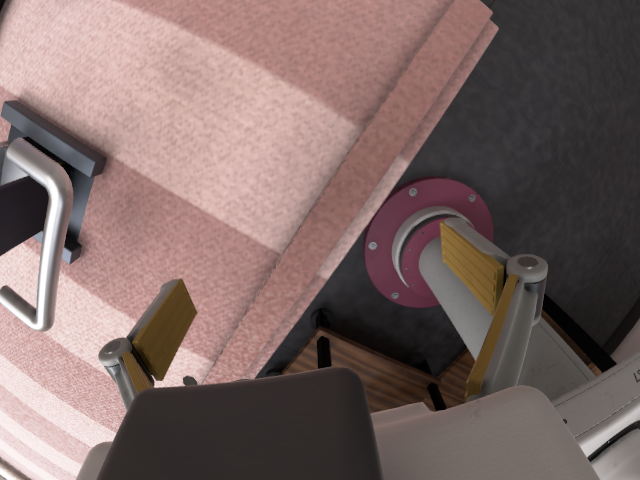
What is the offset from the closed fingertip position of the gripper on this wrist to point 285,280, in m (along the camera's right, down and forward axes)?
(-0.022, 0.015, 0.078)

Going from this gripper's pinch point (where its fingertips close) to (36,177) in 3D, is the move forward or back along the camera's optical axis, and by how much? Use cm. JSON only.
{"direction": "back", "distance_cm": 4.1}

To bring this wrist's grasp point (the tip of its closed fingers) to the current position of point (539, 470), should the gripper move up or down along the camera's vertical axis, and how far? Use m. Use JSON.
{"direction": "down", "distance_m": 0.016}

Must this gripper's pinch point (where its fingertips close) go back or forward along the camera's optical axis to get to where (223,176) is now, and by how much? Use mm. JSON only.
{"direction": "forward", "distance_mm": 57}

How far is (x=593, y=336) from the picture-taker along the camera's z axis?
4.466 feet

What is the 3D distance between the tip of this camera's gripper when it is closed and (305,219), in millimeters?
69

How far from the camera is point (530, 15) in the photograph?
77.9 cm

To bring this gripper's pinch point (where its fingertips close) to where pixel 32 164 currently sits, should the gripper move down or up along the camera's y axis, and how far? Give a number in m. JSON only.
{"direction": "up", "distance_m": 0.059}

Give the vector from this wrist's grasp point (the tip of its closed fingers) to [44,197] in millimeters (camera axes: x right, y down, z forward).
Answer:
(-218, -51, 21)

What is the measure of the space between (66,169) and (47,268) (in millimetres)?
104

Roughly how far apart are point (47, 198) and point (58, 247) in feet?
0.29

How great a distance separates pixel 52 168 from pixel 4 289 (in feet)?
0.42

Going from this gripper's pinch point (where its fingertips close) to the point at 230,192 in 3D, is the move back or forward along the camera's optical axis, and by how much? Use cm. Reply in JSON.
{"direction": "forward", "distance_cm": 6.2}

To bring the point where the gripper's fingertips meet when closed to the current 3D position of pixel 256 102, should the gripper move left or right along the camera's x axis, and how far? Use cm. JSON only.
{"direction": "left", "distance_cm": 4.0}

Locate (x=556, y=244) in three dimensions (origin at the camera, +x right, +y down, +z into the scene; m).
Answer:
(1.005, 0.019, 1.117)

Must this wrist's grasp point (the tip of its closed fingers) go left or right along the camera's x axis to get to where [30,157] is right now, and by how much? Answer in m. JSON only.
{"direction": "left", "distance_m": 0.161}

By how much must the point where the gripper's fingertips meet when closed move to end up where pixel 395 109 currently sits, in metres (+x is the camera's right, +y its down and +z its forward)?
(0.056, -0.105, 0.032)

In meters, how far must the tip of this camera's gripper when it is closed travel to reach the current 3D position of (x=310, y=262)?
0.07

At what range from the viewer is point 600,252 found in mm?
1148

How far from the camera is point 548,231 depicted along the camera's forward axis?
43.03 inches
